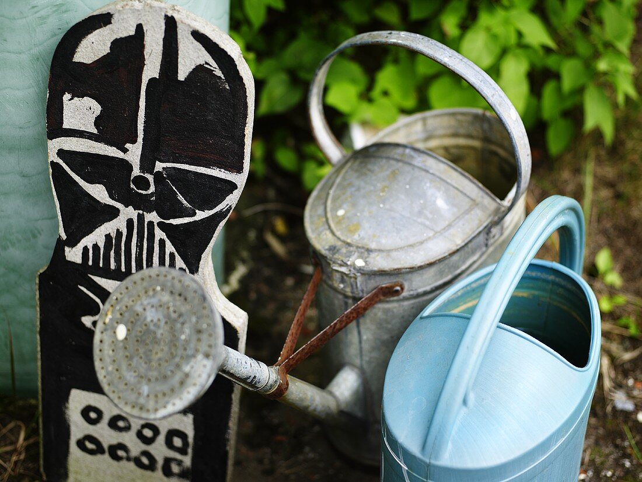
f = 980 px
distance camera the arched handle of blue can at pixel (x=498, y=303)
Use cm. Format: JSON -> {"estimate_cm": 81.9}
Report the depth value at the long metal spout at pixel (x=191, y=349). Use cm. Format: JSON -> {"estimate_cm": 79.7}
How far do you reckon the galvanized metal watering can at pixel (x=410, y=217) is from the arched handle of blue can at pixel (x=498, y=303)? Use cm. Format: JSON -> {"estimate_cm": 22.0}
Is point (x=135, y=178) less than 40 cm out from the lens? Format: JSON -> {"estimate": false}
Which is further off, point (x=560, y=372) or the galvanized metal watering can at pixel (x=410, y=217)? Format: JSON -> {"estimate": "galvanized metal watering can at pixel (x=410, y=217)"}
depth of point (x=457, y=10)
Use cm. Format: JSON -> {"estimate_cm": 123.5}
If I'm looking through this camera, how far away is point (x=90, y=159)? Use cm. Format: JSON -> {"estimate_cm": 96.4}
